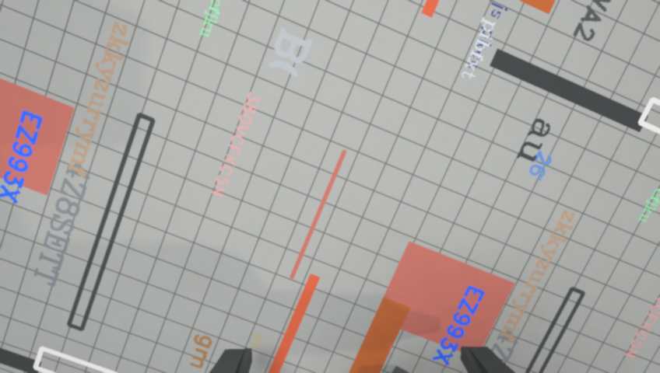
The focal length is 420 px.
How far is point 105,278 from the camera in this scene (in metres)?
0.140

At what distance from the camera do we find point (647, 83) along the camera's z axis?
0.133m

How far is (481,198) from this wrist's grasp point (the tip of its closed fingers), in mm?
64

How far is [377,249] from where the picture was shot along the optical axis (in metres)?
0.140

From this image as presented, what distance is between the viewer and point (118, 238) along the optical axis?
5.44 inches

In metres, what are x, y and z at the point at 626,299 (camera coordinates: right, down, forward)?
(0.102, 0.039, 0.145)

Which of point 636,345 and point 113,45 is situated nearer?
point 113,45

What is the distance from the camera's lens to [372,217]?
139mm

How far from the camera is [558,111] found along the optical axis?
13.4cm

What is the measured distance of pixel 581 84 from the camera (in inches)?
5.22

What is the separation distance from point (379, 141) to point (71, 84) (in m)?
0.097

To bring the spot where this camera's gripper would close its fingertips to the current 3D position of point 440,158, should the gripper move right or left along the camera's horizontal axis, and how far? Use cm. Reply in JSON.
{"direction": "right", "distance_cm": 2.7}

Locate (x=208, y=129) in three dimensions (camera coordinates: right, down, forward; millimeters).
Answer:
(-38, -18, 133)

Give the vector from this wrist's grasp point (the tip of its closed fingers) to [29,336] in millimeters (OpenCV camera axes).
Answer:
(-111, 0, 15)

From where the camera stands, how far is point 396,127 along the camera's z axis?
13.4 cm

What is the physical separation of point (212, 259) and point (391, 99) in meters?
0.078

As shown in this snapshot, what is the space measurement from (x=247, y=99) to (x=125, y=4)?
45 millimetres

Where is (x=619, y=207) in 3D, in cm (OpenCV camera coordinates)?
(9.6, 0.7, 14.0)

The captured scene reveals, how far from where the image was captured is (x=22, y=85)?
0.129m

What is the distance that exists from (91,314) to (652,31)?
0.203 meters

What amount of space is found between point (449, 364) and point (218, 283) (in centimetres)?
8.5

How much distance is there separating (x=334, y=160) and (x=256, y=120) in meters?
0.028
